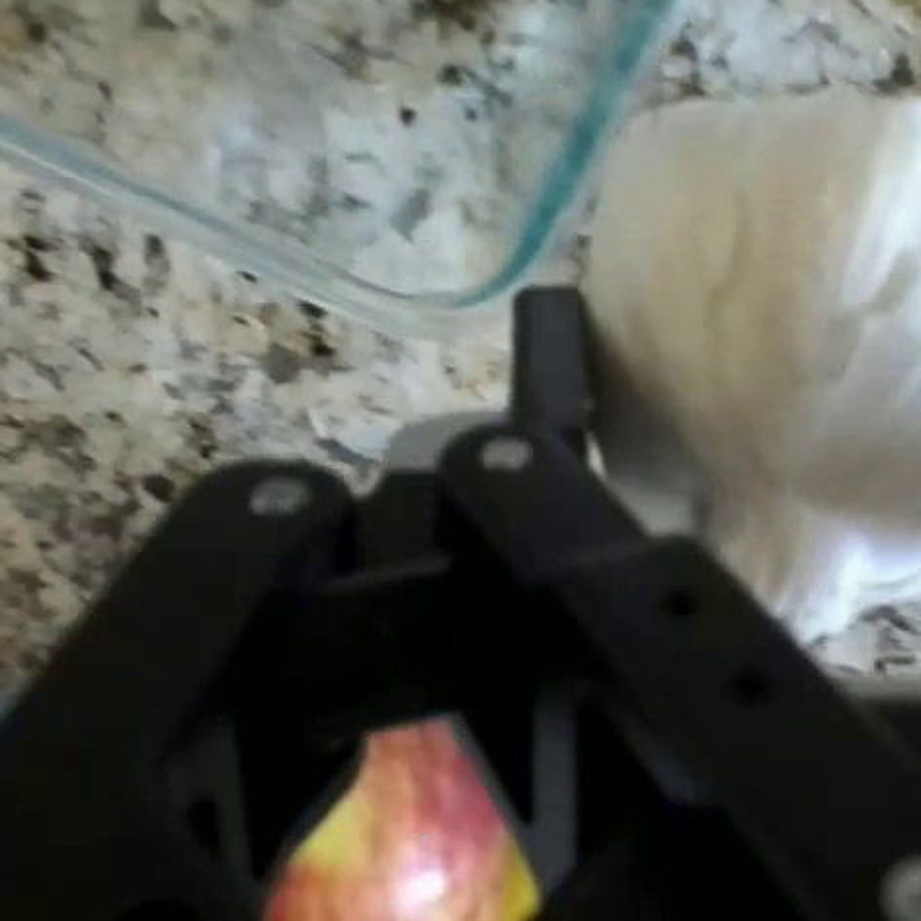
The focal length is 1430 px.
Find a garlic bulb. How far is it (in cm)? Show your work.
Position in the image: (849, 317)
Opposite edges: (837, 88), (871, 610)
Apparent size = sqrt((871 - 837)^2 + (610 - 88)^2) = 523 px
Physical size ≈ 5.2 cm
Depth = focal length * physical size / apparent size = 1430 * 5.2 / 523 = 14.2 cm
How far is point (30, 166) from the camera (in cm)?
33.4
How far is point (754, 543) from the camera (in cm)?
13.7
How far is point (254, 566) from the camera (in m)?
0.106
